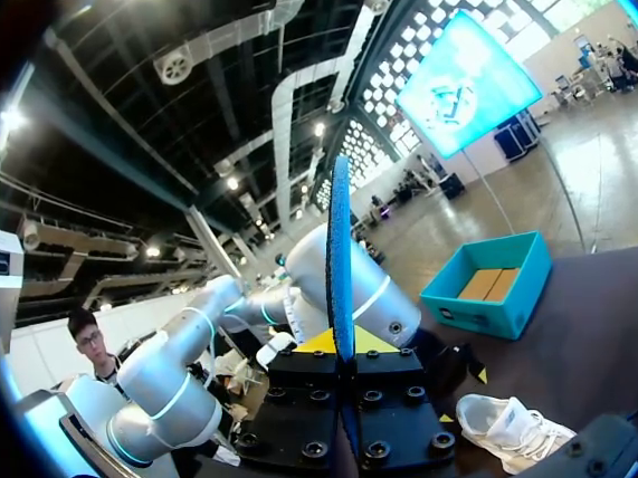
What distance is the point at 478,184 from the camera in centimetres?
447.5

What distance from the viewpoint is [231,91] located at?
446.8 centimetres

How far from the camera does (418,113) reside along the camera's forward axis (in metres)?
1.498

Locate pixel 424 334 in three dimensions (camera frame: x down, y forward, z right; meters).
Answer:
(0.132, 0.280, 0.141)

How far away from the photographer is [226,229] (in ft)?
24.909

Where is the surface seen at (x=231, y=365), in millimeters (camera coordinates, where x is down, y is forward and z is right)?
(2436, 3900, -1770)

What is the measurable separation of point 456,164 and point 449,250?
3.437 metres

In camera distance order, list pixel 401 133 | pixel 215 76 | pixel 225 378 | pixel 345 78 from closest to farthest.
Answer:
pixel 225 378
pixel 215 76
pixel 345 78
pixel 401 133

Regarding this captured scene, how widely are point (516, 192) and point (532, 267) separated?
11.351 feet

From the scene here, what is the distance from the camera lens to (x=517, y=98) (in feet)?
2.413

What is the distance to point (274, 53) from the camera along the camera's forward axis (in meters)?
4.181

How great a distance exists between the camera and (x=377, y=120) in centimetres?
689.1

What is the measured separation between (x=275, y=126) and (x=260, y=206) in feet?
9.249

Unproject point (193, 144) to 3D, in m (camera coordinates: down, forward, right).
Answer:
(-2.410, 5.145, -3.309)

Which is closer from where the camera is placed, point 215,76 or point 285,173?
point 215,76

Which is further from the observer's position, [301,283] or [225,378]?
[225,378]

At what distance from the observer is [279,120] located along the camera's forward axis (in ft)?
19.255

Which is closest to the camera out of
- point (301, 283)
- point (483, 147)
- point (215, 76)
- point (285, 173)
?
point (301, 283)

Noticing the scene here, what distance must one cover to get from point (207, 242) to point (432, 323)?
6.780 meters

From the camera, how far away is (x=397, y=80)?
5398mm

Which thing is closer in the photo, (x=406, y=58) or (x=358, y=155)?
(x=406, y=58)

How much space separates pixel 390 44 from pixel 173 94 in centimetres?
566.8

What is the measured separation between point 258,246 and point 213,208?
2043 millimetres
